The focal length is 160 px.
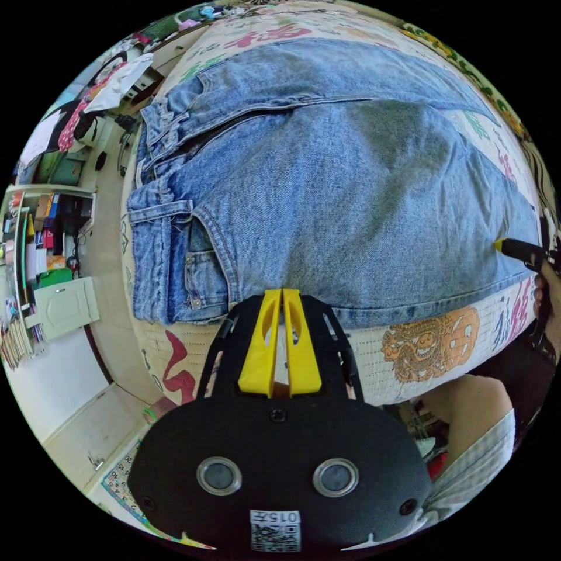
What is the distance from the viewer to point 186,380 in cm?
17.2

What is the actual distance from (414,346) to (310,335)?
14.6 cm

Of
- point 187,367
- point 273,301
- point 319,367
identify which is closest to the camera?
point 319,367

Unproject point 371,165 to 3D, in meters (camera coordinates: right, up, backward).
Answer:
(0.079, 0.108, -0.110)

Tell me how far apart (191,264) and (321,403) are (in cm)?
14.3

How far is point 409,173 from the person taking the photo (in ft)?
0.343

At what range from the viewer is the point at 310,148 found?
112 millimetres

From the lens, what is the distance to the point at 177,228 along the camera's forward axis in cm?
12.6

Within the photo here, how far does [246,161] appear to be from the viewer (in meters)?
0.118

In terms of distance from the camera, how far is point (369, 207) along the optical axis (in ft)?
0.391

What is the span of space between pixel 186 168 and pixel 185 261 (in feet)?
0.286

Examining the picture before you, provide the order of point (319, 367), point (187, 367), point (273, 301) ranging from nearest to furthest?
point (319, 367) < point (273, 301) < point (187, 367)

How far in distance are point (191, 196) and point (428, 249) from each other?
22.5 cm

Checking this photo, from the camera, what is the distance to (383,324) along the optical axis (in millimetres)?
137

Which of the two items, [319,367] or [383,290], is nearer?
[319,367]

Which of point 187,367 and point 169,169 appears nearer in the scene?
point 169,169

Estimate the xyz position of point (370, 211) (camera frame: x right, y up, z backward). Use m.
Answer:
(0.074, 0.063, -0.120)

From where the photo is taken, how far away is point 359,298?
0.443 ft

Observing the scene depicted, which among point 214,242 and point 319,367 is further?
point 214,242

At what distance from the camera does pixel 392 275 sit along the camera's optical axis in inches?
5.01

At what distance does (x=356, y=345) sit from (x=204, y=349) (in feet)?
0.525

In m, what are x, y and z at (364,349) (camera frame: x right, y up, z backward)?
(0.082, -0.063, -0.144)

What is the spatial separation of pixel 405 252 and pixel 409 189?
6.1 cm
